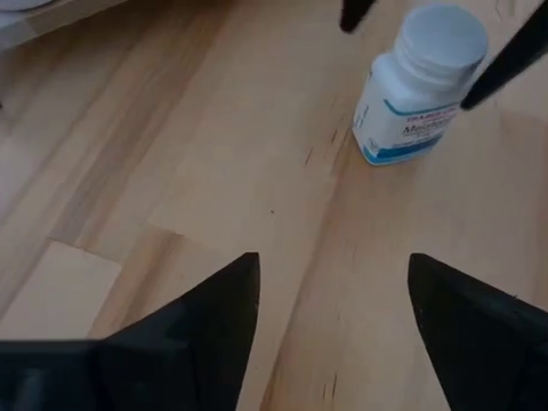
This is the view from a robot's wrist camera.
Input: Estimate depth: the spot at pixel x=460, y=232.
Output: about 21 centimetres
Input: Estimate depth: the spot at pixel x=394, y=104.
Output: about 17 centimetres
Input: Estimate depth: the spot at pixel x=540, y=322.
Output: about 6 centimetres
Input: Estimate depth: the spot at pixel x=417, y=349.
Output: about 18 centimetres
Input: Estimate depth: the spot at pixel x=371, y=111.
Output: about 19 centimetres
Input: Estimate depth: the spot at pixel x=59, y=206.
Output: about 21 centimetres
